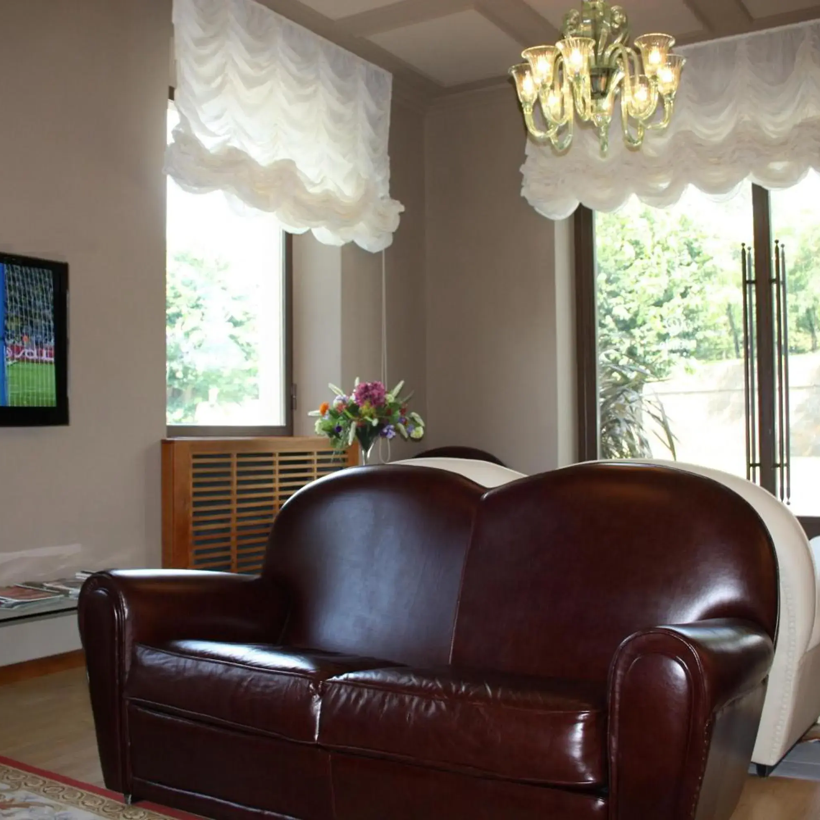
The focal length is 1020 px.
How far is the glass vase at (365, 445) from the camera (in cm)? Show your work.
Edges: (360, 427), (367, 464)
Physical span ≈ 16.7 cm
Span in the image = √((367 - 360)² + (464 - 427)²) = 38 px
Distance = focal length × physical span / span in the image = 1020 × 16.7 / 38 = 448.3 cm
